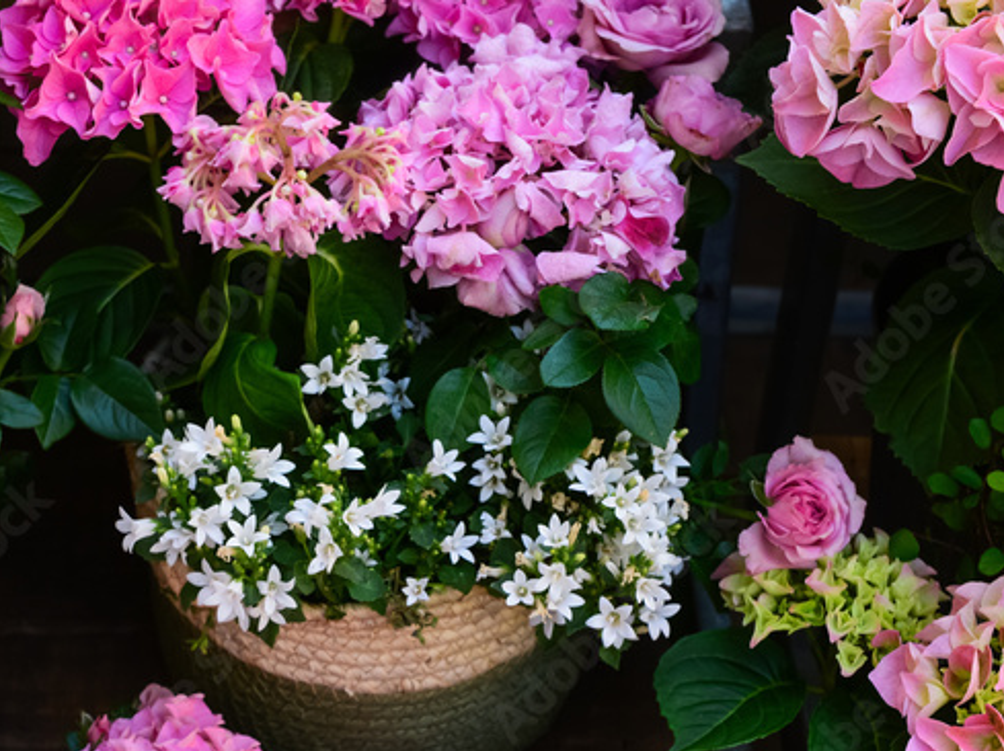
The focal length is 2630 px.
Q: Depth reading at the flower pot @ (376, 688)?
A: 120.4 cm.
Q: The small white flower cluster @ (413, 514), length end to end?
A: 24.2 cm.
